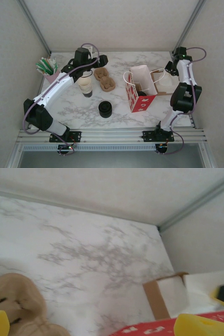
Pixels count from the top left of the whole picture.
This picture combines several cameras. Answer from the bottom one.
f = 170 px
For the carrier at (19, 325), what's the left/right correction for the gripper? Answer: Left: 0.121 m
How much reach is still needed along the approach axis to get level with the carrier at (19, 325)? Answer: About 0.122 m
